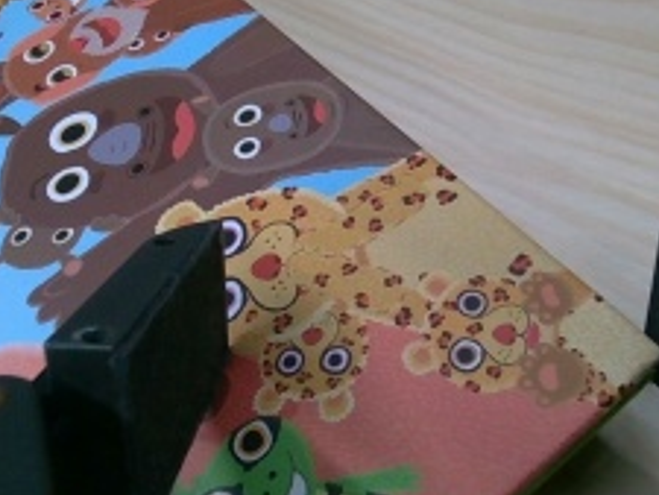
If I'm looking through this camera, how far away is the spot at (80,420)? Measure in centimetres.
7.0 centimetres.
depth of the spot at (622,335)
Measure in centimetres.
Maybe 8.8 centimetres.
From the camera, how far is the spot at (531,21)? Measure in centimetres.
Around 17.1 centimetres.
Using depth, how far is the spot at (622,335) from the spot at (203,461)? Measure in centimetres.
Around 6.3 centimetres, point to point.
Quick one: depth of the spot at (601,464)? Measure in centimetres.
11.1 centimetres or so.
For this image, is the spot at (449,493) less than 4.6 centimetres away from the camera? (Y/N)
N.
